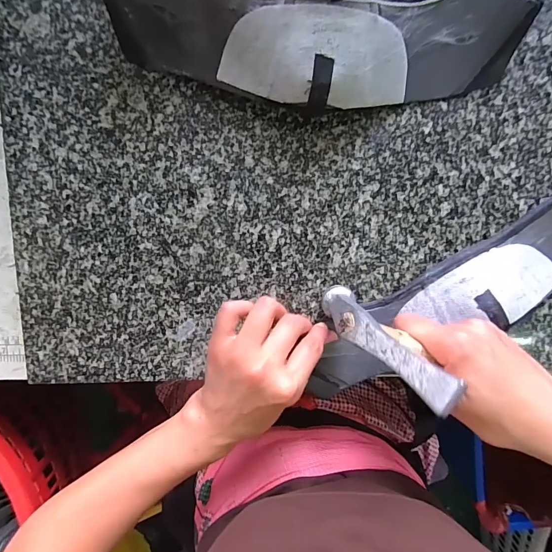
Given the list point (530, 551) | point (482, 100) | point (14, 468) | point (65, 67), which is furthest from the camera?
point (530, 551)

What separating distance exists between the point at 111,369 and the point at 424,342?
269 millimetres

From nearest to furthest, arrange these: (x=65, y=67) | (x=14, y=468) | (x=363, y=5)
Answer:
(x=363, y=5), (x=65, y=67), (x=14, y=468)

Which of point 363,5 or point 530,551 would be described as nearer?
point 363,5

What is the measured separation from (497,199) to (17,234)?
16.81 inches

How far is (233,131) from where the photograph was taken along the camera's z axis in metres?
0.314

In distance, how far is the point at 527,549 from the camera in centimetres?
97.4

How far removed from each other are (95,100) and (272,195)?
17.3cm

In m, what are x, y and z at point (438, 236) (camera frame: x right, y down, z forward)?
(0.142, -0.033, 0.334)

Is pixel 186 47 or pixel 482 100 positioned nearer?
pixel 186 47

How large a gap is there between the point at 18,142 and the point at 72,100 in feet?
0.199

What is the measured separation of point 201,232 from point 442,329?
206 millimetres

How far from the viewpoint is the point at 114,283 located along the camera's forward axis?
0.314 metres

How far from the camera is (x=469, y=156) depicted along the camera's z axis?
0.331m

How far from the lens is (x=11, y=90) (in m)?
0.295

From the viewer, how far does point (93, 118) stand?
11.93 inches

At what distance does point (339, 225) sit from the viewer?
32.7cm

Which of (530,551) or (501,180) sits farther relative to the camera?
(530,551)

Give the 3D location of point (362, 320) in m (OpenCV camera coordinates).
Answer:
(0.057, 0.030, 0.247)

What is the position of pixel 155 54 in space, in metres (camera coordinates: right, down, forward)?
(-0.097, -0.176, 0.286)

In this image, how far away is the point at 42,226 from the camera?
0.305m

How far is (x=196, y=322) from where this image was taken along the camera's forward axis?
0.323m

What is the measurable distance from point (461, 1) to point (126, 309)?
0.364 meters
